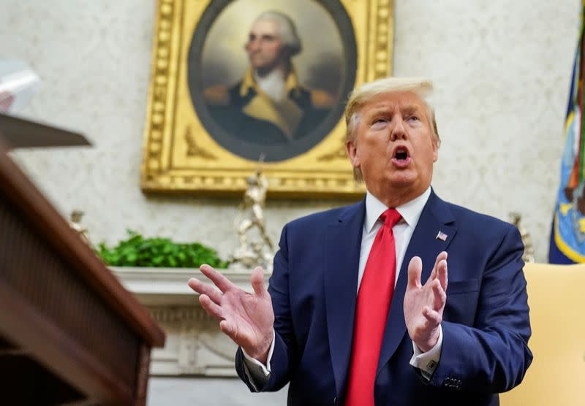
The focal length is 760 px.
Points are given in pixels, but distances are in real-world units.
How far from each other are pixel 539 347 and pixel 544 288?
19cm

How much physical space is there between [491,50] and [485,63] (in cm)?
10

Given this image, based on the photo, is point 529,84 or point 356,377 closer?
point 356,377

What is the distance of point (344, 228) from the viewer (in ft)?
7.28

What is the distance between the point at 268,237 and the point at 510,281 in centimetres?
289

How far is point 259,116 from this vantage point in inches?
204

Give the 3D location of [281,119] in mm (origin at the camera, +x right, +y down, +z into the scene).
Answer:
(-72, -566, 5156)

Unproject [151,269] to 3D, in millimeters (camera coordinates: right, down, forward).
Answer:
(-839, 397, 4523)

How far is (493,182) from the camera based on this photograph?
5.06 meters

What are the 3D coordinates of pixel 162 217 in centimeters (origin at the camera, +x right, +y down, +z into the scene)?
(-89, 10, 520)

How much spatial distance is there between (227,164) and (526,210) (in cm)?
200

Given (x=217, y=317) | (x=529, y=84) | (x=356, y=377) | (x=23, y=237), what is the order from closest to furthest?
1. (x=23, y=237)
2. (x=217, y=317)
3. (x=356, y=377)
4. (x=529, y=84)

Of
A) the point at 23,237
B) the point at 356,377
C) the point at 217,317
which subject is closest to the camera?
the point at 23,237

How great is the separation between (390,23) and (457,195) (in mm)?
1247

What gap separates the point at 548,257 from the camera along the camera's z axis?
4.18 m

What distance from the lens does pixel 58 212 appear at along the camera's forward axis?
71 centimetres

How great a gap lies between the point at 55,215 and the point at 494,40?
16.2ft

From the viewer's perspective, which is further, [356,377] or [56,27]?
[56,27]

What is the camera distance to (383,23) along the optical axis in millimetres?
5176

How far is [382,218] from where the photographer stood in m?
2.20

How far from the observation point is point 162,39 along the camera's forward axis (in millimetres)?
5289

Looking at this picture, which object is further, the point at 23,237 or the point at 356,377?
the point at 356,377

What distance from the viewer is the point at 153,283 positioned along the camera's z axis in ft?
14.9
